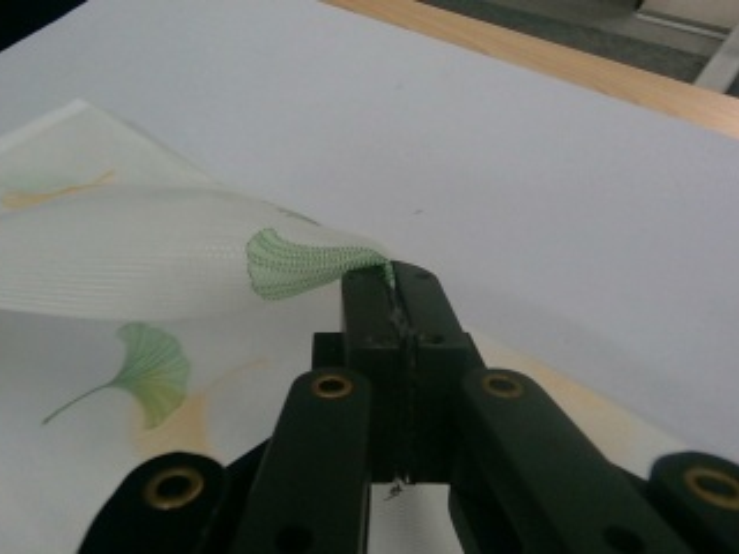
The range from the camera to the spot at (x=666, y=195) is 25.4 centimetres.
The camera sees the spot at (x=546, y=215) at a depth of 25.1 centimetres.
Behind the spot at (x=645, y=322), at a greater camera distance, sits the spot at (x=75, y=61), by 13.2 centimetres.
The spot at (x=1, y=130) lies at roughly 31.1 centimetres from the camera.
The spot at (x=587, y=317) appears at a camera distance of 21.9 centimetres.
